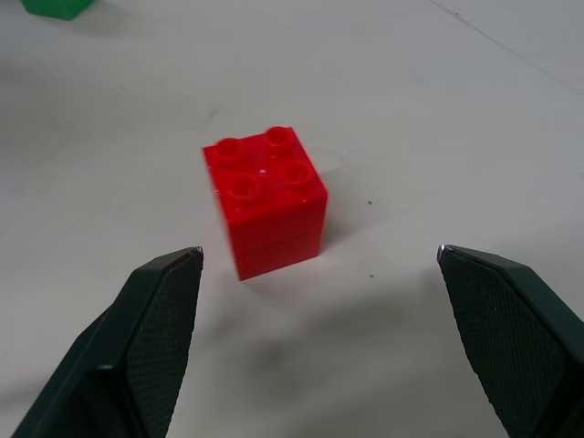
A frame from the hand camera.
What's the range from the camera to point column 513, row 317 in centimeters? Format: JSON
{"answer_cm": 6.9}
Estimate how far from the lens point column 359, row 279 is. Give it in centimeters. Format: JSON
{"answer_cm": 12.2}
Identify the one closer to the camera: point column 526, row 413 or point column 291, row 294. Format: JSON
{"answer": "point column 526, row 413"}
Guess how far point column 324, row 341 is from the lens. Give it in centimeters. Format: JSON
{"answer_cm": 10.9}
